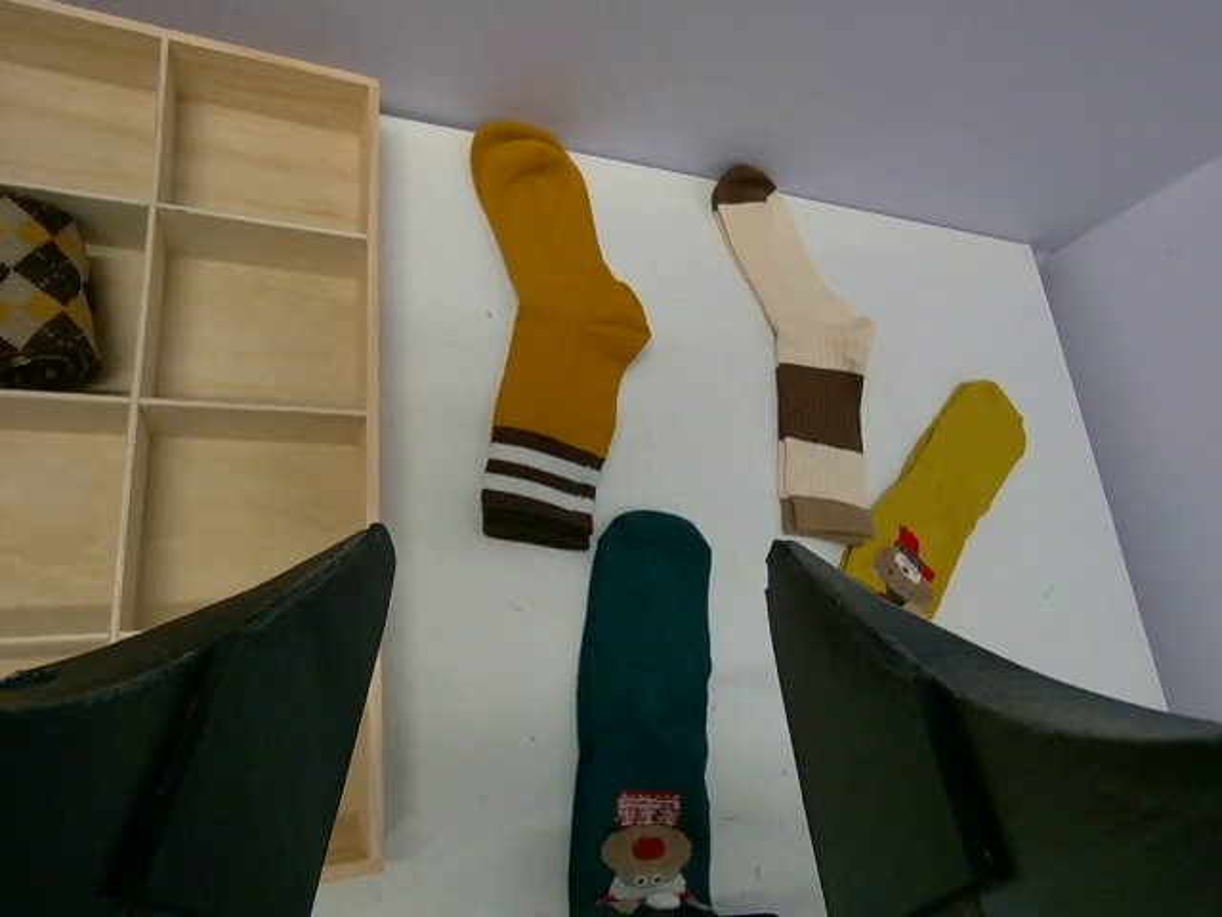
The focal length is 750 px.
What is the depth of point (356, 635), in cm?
12.8
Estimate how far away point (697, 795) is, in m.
0.456
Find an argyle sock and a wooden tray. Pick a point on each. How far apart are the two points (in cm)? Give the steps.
Argyle sock: pixel (39, 287), depth: about 33.5 cm
Wooden tray: pixel (247, 316), depth: about 43.0 cm
Offset in the image plane: about 4.9 cm
Depth offset = 43.0 - 33.5 = 9.5 cm
Total distance = sqrt(offset in the image plane^2 + depth offset^2) = sqrt(4.9^2 + 9.5^2) = 10.7 cm
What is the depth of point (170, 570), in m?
0.377
